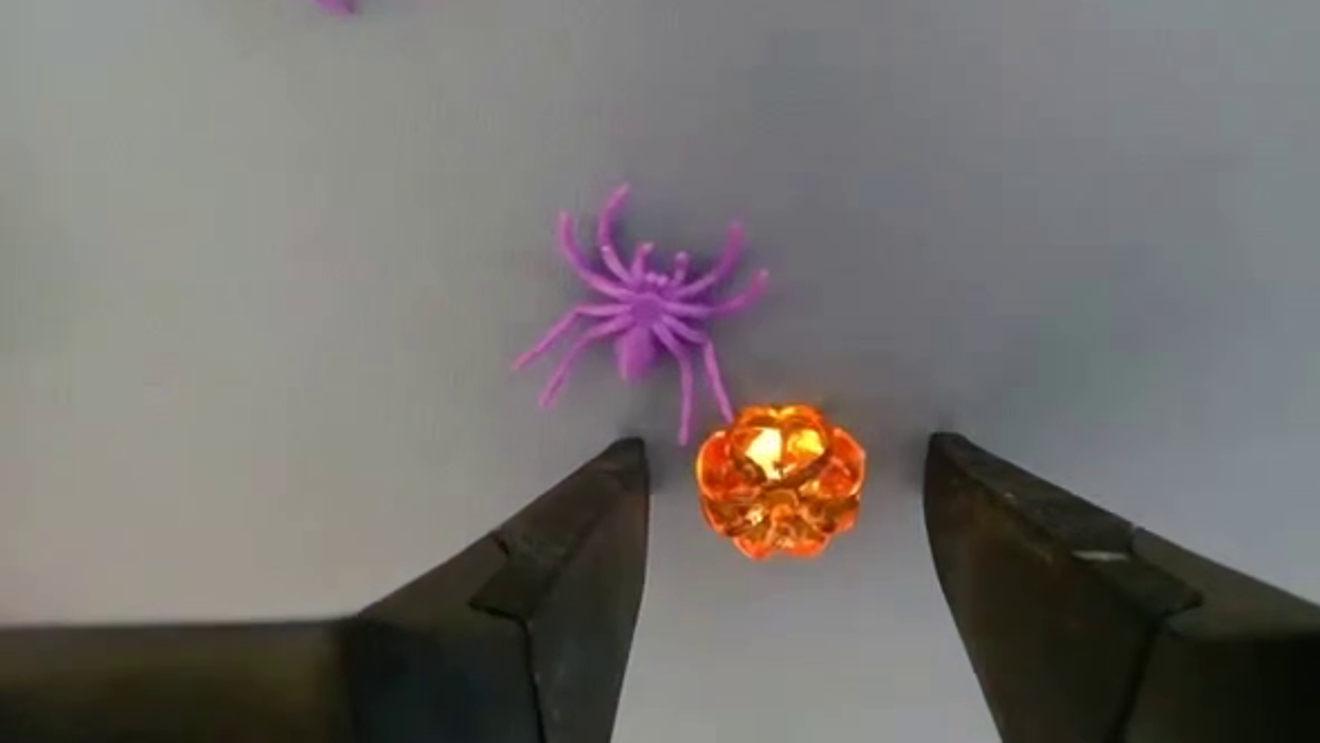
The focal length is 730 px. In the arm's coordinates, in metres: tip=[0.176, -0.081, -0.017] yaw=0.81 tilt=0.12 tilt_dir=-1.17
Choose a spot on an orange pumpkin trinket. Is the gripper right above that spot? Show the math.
Orange pumpkin trinket: at (779, 480)
Going straight down, the gripper lands at: (781, 481)
Error right in the image ≈ 0.000 m
Error up in the image ≈ 0.009 m
Image right, in the arm's axes = (cos(yaw), sin(yaw)) = (cos(0.81), sin(0.81)) = (0.689, 0.724)
Image up, in the arm's axes = (-sin(yaw), cos(yaw)) = (-0.724, 0.689)
Move = error right × image right + error up × image up = 0.000 × (0.689, 0.724) + 0.009 × (-0.724, 0.689) = (-0.007, 0.006) m
Goal = tip + move = (0.176, -0.081) + (-0.007, 0.006) = (0.169, -0.075) m
Length of the move = √((-0.007)² + 0.006²) = 0.009 m
Lined up (within 0.02 m)? 0.009 < 0.02, so yes
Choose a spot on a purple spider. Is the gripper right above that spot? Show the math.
Purple spider: at (643, 312)
Going straight down, the gripper lands at: (781, 481)
Error right in the image ≈ -0.018 m
Error up in the image ≈ 0.031 m
Image right, in the arm's axes = (cos(yaw), sin(yaw)) = (cos(0.81), sin(0.81)) = (0.689, 0.724)
Image up, in the arm's axes = (-sin(yaw), cos(yaw)) = (-0.724, 0.689)
Move = error right × image right + error up × image up = -0.018 × (0.689, 0.724) + 0.031 × (-0.724, 0.689) = (-0.035, 0.008) m
Goal = tip + move = (0.176, -0.081) + (-0.035, 0.008) = (0.141, -0.073) m
Length of the move = √((-0.035)² + 0.008²) = 0.036 m
Lined up (within 0.02 m)? 0.036 ≥ 0.02, so no
